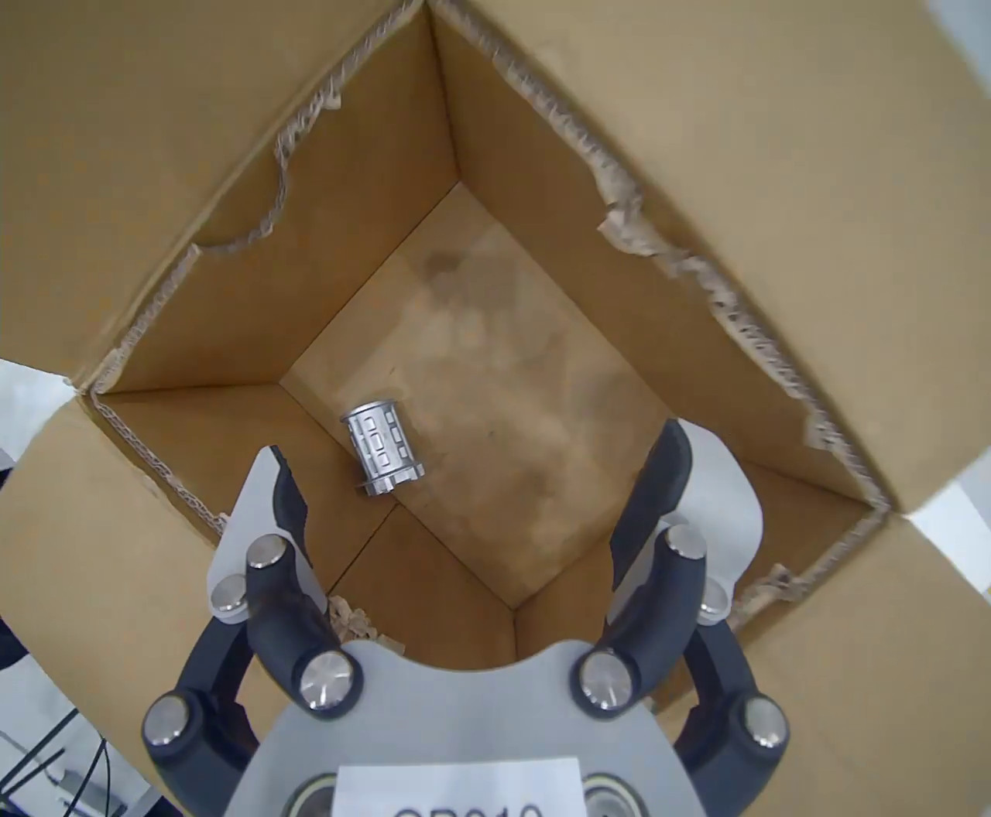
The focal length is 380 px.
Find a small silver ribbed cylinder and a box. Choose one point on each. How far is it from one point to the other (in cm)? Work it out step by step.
Small silver ribbed cylinder: pixel (382, 449), depth ≈ 28.5 cm
Box: pixel (543, 114), depth ≈ 14.4 cm
Difference in the image plane ≈ 18.1 cm
Depth difference = 28.5 - 14.4 = 14.1 cm
Total distance = √(difference in the image plane² + depth difference²) = √(18.1² + 14.1²) = 22.9 cm
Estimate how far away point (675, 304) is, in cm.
17.7
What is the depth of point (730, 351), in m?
0.168
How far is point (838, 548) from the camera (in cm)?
15.3
